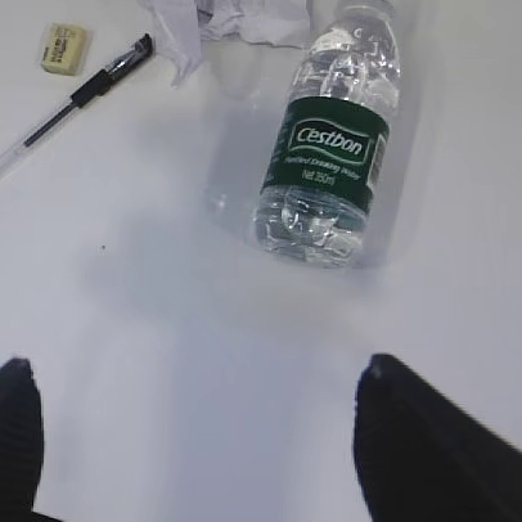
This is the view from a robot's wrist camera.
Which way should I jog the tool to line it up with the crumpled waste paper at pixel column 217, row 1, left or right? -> right
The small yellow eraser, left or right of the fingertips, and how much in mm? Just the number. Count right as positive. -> -82
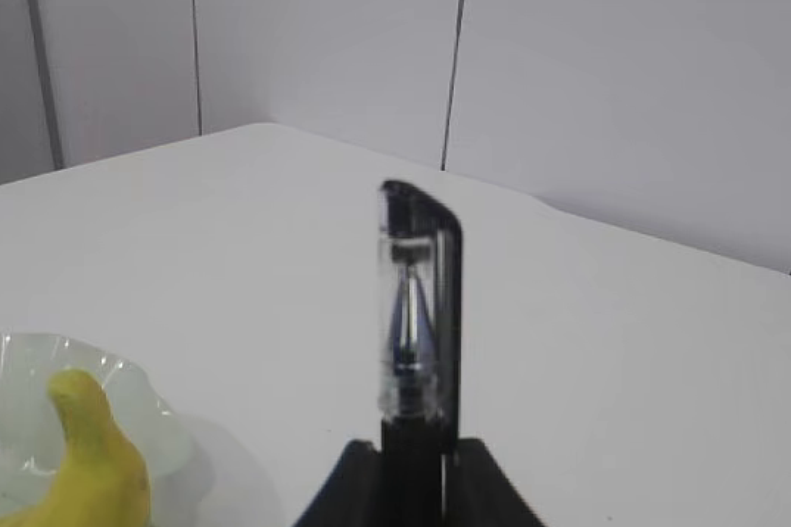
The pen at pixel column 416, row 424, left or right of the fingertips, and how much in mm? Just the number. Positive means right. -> +1
